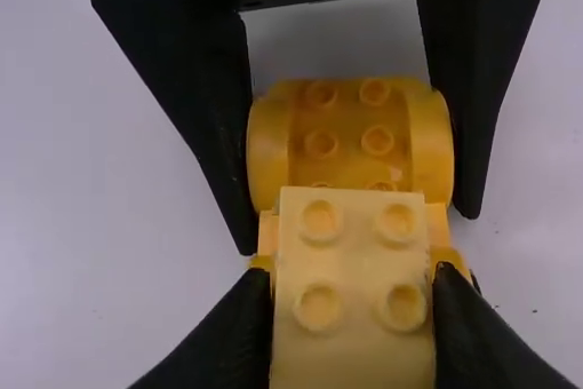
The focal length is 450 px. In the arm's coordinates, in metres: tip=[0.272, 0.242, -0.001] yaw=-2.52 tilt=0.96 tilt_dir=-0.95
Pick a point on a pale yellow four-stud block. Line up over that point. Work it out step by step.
Pale yellow four-stud block: pixel (359, 243)
Spot straight below the gripper: (349, 292)
Offset right in the picture ~ 0.002 m
Offset up in the picture ~ 0.008 m
Picture right, in the arm's axes = (cos(yaw), sin(yaw)) = (cos(-2.52), sin(-2.52)) = (-0.813, -0.582)
Picture up, in the arm's axes = (-sin(yaw), cos(yaw)) = (0.582, -0.813)
Move = offset right * picture right + offset up * picture up = 0.002 * (-0.813, -0.582) + 0.008 * (0.582, -0.813) = (0.003, -0.008) m
New position = tip + move = (0.272, 0.242) + (0.003, -0.008) = (0.275, 0.234) m
Distance to move = sqrt(0.003**2 + (-0.008)**2) = 0.009 m
Lined up already (within 0.02 m)? 0.009 < 0.02, so yes
